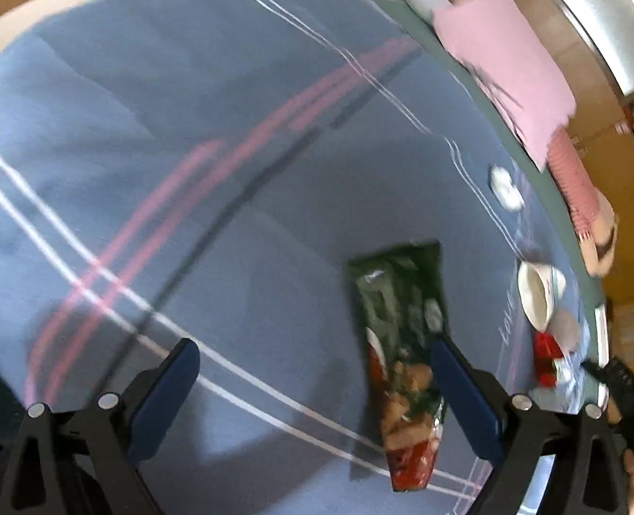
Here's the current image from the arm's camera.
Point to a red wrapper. [547, 359]
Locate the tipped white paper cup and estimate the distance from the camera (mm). [536, 294], 302 millimeters
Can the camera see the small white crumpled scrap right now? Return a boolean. true
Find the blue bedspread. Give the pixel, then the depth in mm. [183, 168], 146 millimeters
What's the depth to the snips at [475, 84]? I can't tell, because I don't see any snips.
